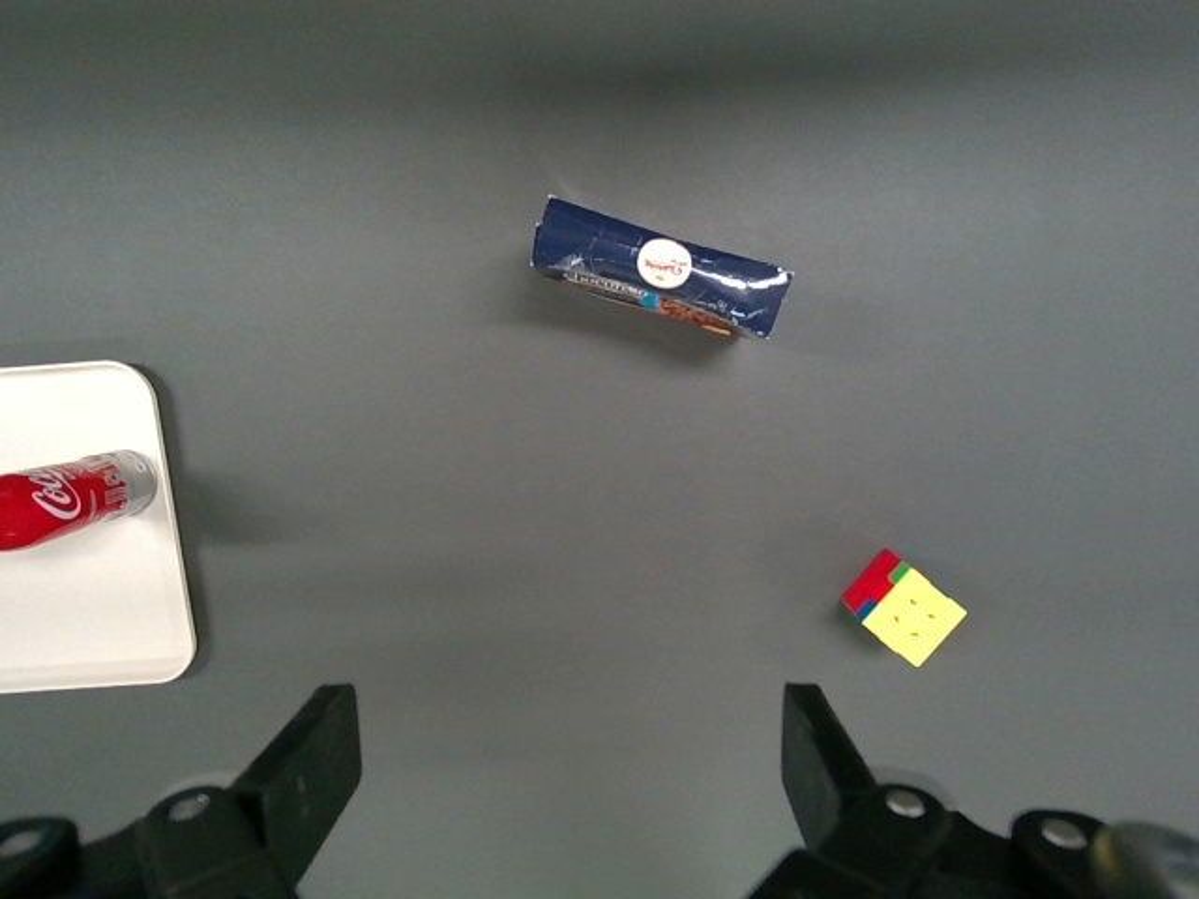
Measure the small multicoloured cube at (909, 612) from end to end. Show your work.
Real size ≈ 7.4 cm
Edge pixels: (864, 573), (941, 641)
Size in pixels = √((941 − 864)² + (641 − 573)²) = 103 px
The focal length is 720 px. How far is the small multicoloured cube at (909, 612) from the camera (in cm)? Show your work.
Depth = focal length × real size ÷ size in pixels = 720 × 7.4 ÷ 103 = 51.7 cm
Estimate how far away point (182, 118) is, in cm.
53.9
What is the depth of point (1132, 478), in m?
0.571
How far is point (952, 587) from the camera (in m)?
0.585
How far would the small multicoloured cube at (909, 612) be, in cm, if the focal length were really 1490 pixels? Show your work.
Depth = focal length × real size ÷ size in pixels = 1490 × 7.4 ÷ 103 = 107.0 cm
